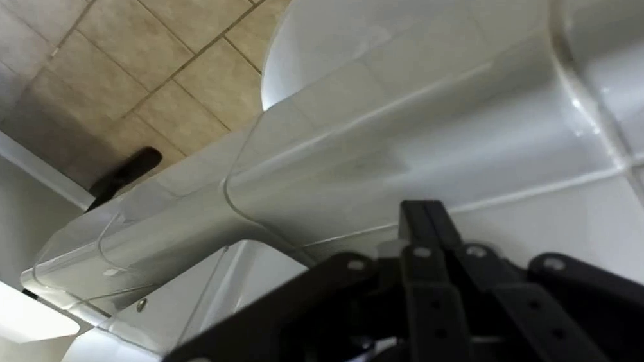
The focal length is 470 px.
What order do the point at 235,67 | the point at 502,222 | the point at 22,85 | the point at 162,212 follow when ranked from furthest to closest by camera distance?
the point at 22,85
the point at 235,67
the point at 162,212
the point at 502,222

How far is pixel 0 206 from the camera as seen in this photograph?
217.1 cm

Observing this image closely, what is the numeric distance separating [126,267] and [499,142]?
0.28m

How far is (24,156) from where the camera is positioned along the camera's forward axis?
7.519 ft

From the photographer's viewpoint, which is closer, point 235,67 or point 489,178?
point 489,178

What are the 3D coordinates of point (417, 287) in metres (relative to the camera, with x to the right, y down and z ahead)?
(0.021, 0.023, 0.102)

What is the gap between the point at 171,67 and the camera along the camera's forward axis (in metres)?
1.58

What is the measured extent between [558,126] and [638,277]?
91mm

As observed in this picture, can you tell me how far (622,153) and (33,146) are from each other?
2.58 meters

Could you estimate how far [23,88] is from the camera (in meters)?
1.93

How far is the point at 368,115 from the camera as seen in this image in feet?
0.53

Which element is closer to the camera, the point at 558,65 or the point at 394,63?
the point at 558,65

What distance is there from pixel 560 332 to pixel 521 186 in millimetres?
76

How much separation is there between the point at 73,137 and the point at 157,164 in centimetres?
40.6

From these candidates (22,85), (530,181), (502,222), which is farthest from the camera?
(22,85)

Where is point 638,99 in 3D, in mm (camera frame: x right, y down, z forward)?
(79, -21, 116)

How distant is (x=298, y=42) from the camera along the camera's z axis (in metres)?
0.50

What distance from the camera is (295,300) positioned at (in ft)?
0.34

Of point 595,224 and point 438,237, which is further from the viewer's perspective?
point 595,224

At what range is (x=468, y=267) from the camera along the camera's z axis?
11.9cm

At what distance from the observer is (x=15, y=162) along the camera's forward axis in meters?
2.26

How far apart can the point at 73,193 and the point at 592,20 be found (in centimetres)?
264.4

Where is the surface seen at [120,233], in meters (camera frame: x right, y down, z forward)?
(-0.128, 0.033, 0.303)
